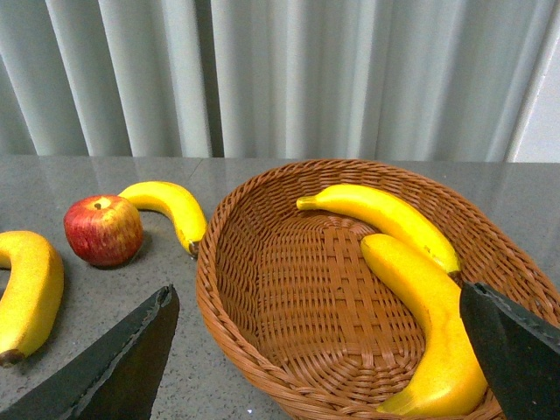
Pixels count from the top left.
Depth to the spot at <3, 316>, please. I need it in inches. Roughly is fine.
10 inches
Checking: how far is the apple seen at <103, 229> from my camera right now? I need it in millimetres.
333 millimetres
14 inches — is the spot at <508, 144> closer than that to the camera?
no
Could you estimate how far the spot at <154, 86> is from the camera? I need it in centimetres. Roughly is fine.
62 centimetres
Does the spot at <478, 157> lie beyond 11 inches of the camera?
yes
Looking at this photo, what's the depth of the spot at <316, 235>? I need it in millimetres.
391 millimetres
